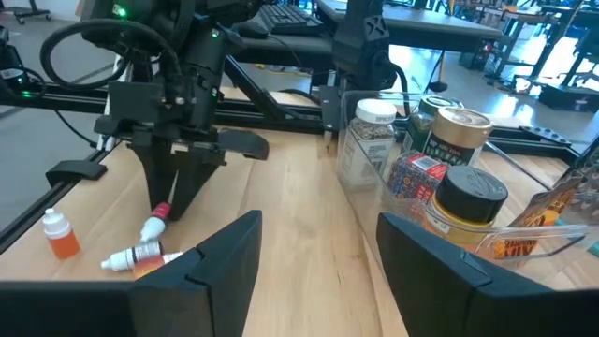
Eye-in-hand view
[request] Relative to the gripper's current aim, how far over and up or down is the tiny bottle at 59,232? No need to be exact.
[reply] Left 0.21 m / down 0.09 m
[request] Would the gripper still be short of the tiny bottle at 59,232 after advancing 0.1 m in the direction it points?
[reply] Yes
